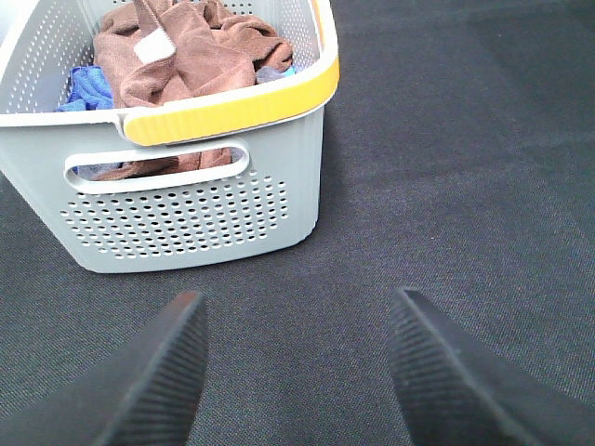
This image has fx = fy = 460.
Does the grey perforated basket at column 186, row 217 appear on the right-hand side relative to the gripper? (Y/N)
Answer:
N.
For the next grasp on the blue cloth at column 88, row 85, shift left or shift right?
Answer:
Left.
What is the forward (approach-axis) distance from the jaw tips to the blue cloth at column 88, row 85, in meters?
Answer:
0.392 meters.
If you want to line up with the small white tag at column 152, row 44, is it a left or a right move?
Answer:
Left.
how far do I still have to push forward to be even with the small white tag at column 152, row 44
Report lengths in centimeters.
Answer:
37.1 centimeters.
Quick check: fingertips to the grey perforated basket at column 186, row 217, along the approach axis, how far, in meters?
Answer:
0.233 meters.
